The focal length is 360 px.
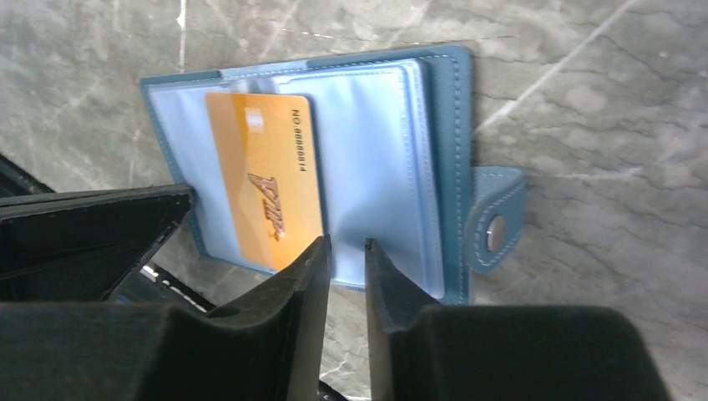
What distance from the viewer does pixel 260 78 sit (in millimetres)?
143

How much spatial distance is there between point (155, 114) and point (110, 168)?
77 mm

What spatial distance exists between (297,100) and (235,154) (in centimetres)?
4.6

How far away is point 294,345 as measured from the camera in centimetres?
6.6

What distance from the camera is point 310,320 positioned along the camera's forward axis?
0.09 m

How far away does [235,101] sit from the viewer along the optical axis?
0.15 m

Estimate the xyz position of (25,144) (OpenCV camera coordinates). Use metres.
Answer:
(-0.247, -0.040, 0.264)

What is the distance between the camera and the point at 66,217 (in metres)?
0.15

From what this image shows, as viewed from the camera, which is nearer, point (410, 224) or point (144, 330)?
point (144, 330)

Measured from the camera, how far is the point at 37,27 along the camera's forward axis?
0.20m

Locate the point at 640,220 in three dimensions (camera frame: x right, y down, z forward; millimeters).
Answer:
(86, 7, 110)

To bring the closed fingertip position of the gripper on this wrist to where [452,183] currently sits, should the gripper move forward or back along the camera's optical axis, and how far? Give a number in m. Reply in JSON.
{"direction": "back", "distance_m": 0.023}

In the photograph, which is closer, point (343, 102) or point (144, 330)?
point (144, 330)

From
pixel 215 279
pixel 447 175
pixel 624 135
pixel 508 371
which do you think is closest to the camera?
pixel 508 371

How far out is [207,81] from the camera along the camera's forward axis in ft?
0.51

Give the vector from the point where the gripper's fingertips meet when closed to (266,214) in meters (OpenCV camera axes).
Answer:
(-0.038, -0.011, 0.019)

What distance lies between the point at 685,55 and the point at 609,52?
0.02 m

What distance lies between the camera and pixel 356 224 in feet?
0.49

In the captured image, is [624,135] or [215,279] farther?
[215,279]

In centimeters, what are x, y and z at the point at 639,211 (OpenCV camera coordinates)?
(8.5, 0.4, 11.0)

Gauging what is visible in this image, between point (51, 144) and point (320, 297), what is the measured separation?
0.25m

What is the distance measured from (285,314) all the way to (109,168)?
21.7cm

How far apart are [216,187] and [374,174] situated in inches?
3.47

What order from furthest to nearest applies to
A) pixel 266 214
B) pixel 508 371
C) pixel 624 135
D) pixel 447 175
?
pixel 266 214 > pixel 447 175 > pixel 624 135 > pixel 508 371

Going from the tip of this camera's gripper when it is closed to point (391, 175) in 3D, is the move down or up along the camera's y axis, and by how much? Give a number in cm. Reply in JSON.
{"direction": "up", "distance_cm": 2.7}

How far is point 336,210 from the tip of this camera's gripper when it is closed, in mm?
15

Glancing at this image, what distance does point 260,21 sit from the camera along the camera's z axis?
13.8 centimetres
